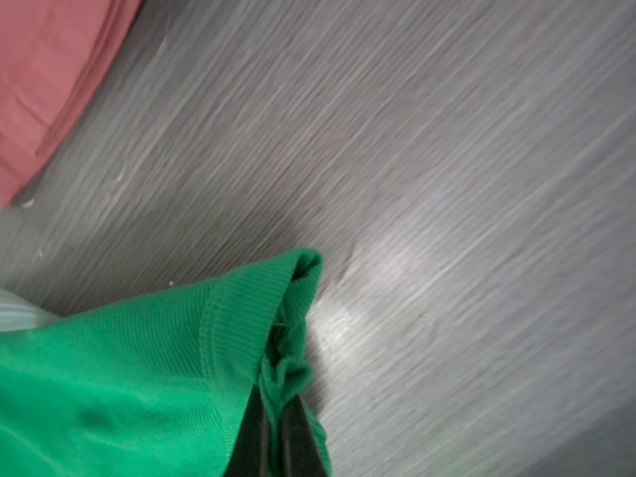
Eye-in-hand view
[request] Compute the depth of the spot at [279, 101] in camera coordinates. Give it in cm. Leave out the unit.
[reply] 10.8
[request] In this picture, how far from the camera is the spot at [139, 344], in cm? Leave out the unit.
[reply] 10.9
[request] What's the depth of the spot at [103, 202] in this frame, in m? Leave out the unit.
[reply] 0.114
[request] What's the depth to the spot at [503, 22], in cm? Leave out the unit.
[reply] 10.5
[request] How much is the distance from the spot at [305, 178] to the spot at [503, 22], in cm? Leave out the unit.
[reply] 8.7
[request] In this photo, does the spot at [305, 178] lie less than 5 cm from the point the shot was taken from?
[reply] no
